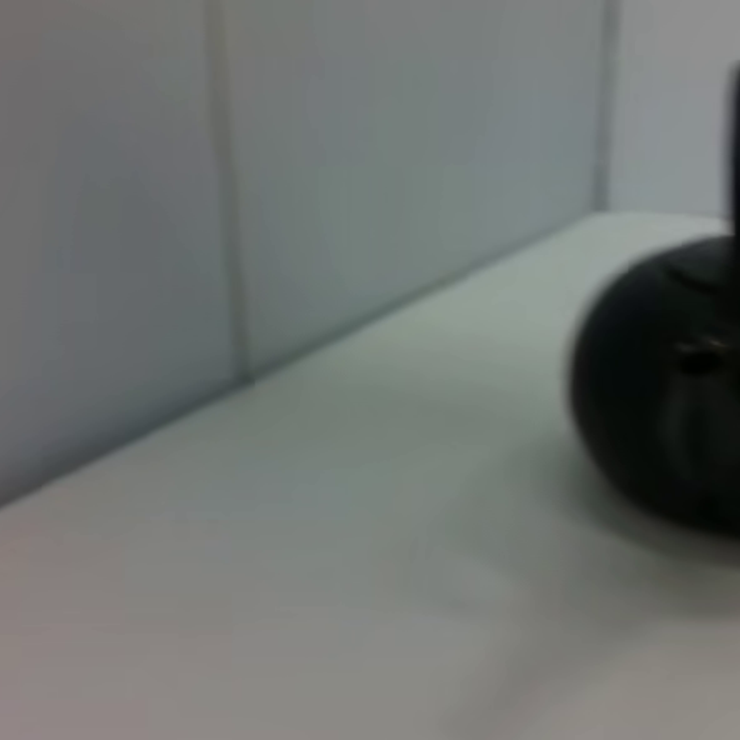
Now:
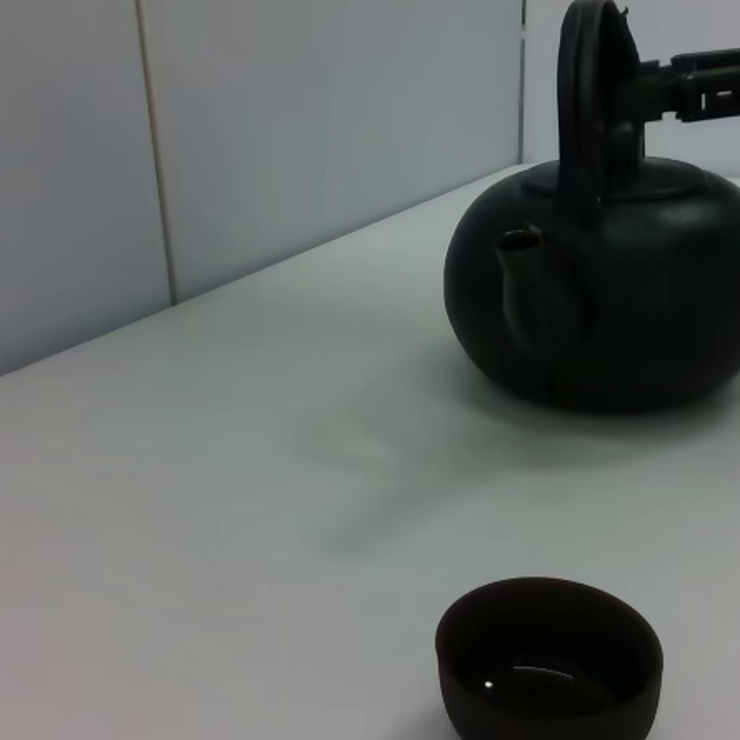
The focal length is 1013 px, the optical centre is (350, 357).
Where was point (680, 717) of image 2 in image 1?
out of view
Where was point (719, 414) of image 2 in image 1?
out of view
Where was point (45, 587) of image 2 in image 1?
out of view
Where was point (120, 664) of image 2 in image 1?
out of view
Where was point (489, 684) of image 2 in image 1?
out of view
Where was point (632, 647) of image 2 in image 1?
out of view
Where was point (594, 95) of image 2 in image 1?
out of view
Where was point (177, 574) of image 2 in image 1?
out of view
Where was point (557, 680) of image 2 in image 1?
out of view
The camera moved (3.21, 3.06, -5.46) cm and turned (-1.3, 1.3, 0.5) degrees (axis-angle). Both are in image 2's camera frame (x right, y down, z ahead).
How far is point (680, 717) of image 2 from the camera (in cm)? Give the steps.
Match in image 1: out of view, so can't triangulate
Depth by eye: about 25.1 cm
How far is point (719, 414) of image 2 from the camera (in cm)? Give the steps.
Match in image 1: out of view, so can't triangulate
Depth by eye: about 40.2 cm
